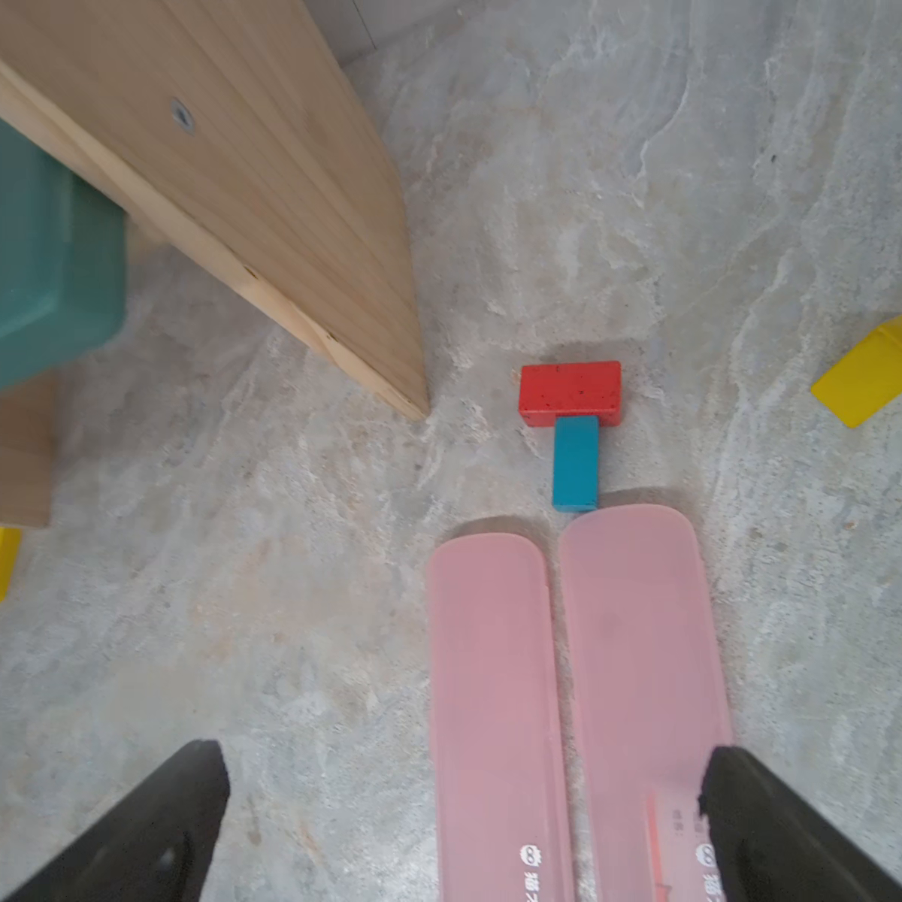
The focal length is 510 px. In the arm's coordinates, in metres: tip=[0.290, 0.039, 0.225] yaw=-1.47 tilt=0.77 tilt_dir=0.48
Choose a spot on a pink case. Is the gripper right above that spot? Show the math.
Pink case: at (506, 853)
Where the gripper would land: (589, 658)
Gap right in the picture ≈ -0.054 m
Gap up in the picture ≈ -0.104 m
Picture right, in the arm's axes = (cos(yaw), sin(yaw)) = (cos(-1.47), sin(-1.47)) = (0.101, -0.995)
Picture up, in the arm's axes = (-sin(yaw), cos(yaw)) = (0.995, 0.101)
Move = gap right × picture right + gap up × picture up = -0.054 × (0.101, -0.995) + (-0.104) × (0.995, 0.101) = (-0.109, 0.043) m
Target = tip + move = (0.290, 0.039) + (-0.109, 0.043) = (0.181, 0.082) m
Distance to move = √((-0.109)² + 0.043²) = 0.117 m
Lined up (within 0.02 m)? 0.117 ≥ 0.02, so no
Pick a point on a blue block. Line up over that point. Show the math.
Blue block: at (576, 430)
Where the gripper would land: (589, 658)
Gap right in the picture ≈ -0.001 m
Gap up in the picture ≈ 0.121 m
Picture right, in the arm's axes = (cos(yaw), sin(yaw)) = (cos(-1.47), sin(-1.47)) = (0.101, -0.995)
Picture up, in the arm's axes = (-sin(yaw), cos(yaw)) = (0.995, 0.101)
Move = gap right × picture right + gap up × picture up = -0.001 × (0.101, -0.995) + 0.121 × (0.995, 0.101) = (0.120, 0.013) m
Target = tip + move = (0.290, 0.039) + (0.120, 0.013) = (0.410, 0.052) m
Distance to move = √(0.120² + 0.013²) = 0.121 m
Lined up already (within 0.02 m)? 0.121 ≥ 0.02, so no
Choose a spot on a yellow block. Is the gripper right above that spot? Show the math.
Yellow block: at (897, 352)
Where the gripper would land: (589, 658)
Gap right in the picture ≈ 0.157 m
Gap up in the picture ≈ 0.141 m
Picture right, in the arm's axes = (cos(yaw), sin(yaw)) = (cos(-1.47), sin(-1.47)) = (0.101, -0.995)
Picture up, in the arm's axes = (-sin(yaw), cos(yaw)) = (0.995, 0.101)
Move = gap right × picture right + gap up × picture up = 0.157 × (0.101, -0.995) + 0.141 × (0.995, 0.101) = (0.156, -0.142) m
Target = tip + move = (0.290, 0.039) + (0.156, -0.142) = (0.446, -0.103) m
Distance to move = √(0.156² + (-0.142)²) = 0.211 m
Lined up (within 0.02 m)? 0.211 ≥ 0.02, so no
